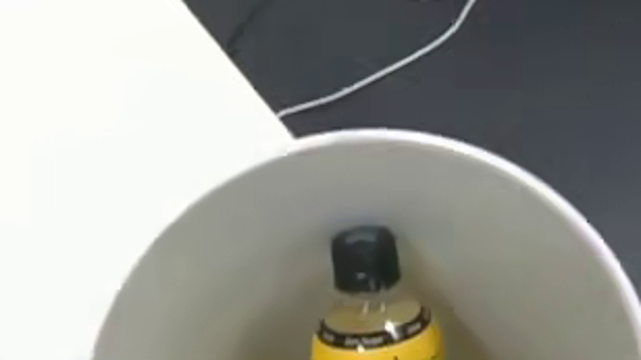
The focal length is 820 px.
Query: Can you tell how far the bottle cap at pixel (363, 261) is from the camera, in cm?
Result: 36.9
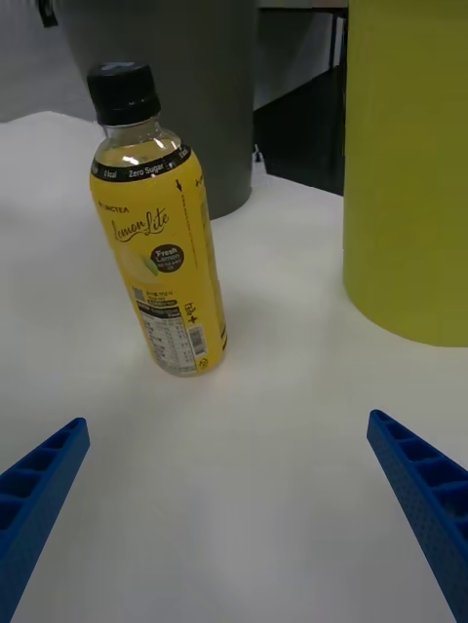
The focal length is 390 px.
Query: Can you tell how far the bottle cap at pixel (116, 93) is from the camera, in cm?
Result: 17.4
